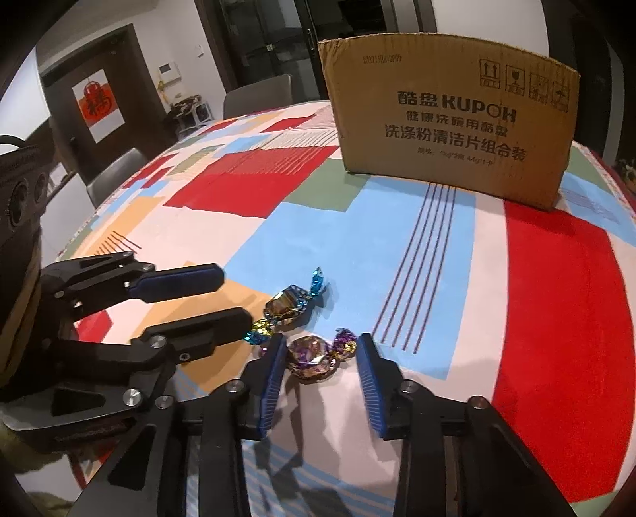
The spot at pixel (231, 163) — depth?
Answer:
37.0 centimetres
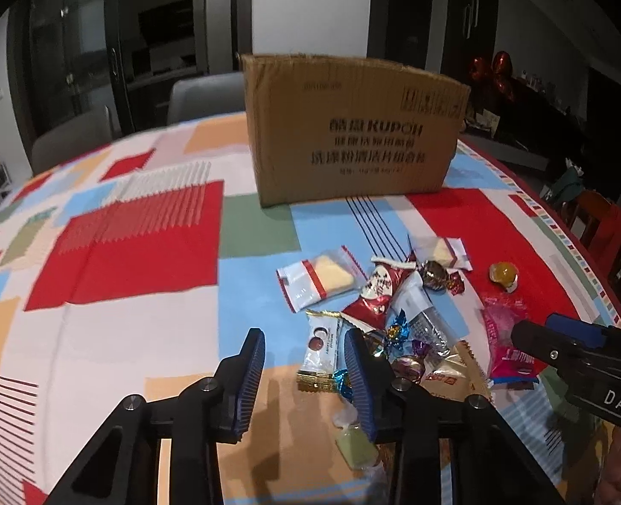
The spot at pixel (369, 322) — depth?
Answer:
16.6 centimetres
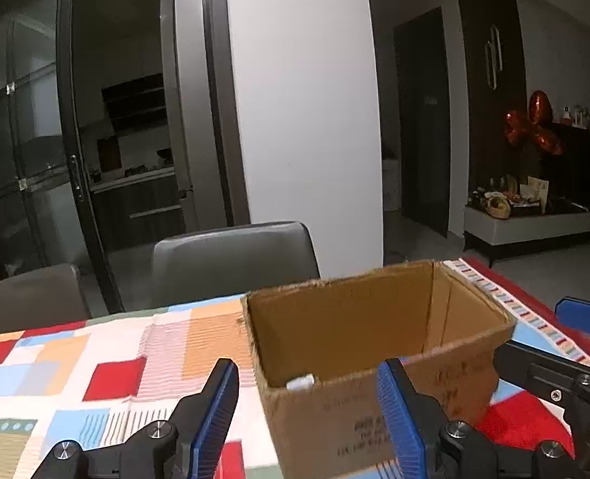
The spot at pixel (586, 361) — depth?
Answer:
33.7 centimetres
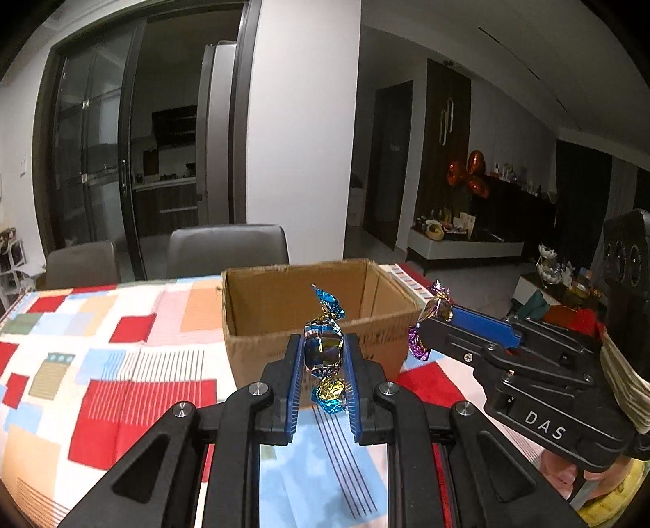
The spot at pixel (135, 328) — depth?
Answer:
40.3 centimetres
